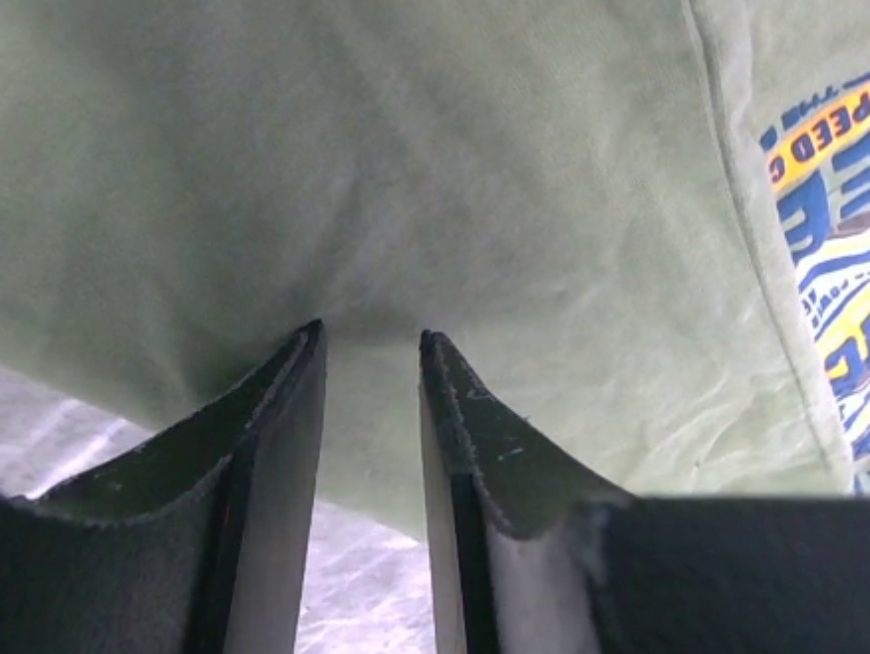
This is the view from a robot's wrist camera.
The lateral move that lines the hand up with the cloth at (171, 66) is 0.027 metres left.
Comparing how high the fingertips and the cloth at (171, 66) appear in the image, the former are lower.
